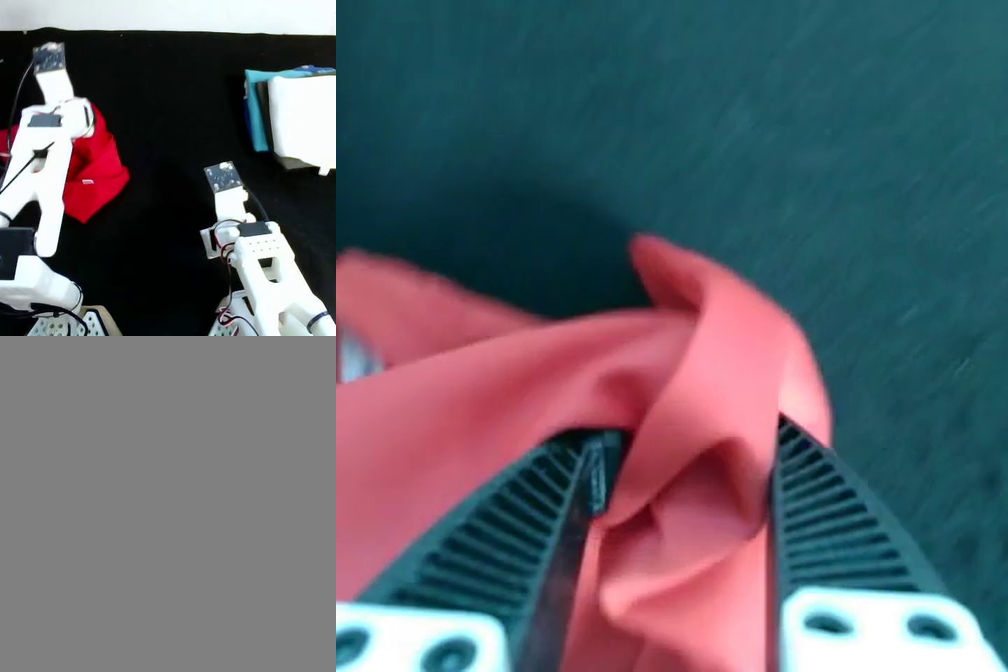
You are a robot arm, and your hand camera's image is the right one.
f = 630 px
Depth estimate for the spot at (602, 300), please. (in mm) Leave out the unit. 175
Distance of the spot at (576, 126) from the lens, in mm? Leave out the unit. 182
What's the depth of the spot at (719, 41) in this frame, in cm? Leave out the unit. 17.0
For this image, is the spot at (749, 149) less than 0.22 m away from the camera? Yep
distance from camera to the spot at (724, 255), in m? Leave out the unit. 0.166
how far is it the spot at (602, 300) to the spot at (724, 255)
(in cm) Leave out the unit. 3.6
